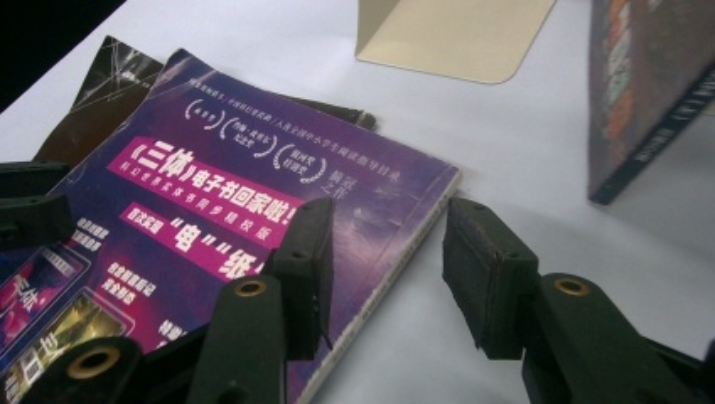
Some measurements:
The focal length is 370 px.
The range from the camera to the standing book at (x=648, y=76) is 0.10 m.
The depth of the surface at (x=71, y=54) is 0.32 m.
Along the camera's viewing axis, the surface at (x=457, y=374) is 0.11 m out.
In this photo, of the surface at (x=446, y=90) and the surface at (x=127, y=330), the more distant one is the surface at (x=446, y=90).
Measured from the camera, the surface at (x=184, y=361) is 0.06 m away.
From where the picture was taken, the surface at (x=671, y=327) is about 0.10 m away.
